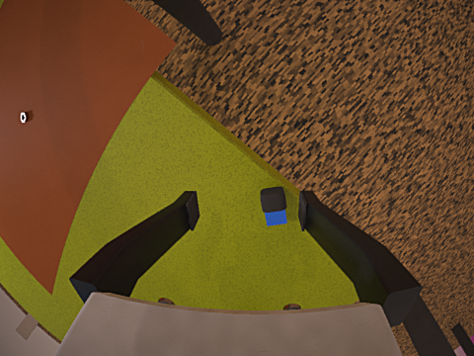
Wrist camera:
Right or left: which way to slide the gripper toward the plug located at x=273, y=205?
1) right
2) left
1
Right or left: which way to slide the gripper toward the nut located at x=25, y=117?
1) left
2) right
1
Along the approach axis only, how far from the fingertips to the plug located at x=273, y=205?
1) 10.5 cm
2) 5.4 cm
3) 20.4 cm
2
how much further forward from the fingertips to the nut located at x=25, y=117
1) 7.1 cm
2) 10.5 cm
1
